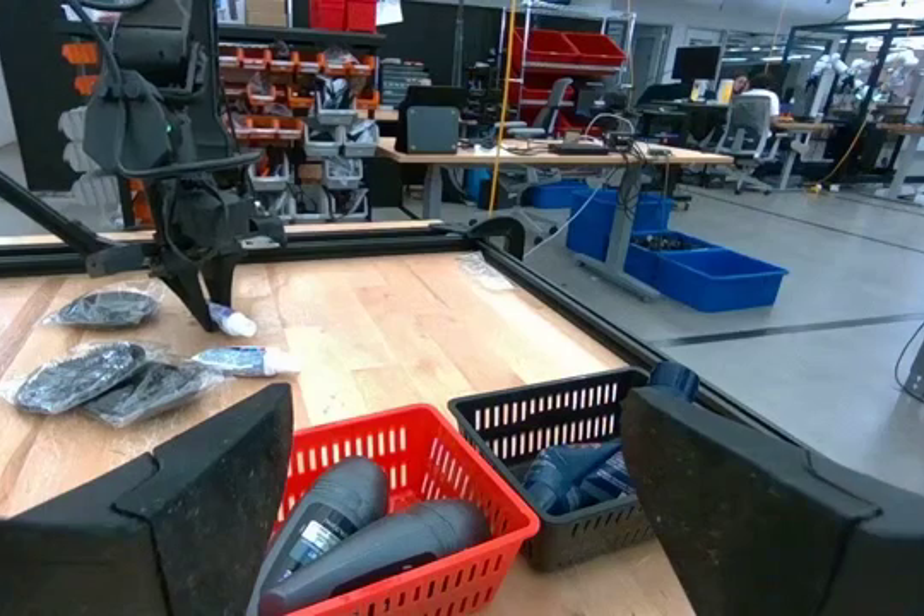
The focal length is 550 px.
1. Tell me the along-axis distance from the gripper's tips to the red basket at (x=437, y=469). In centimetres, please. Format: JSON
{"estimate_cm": 16.9}
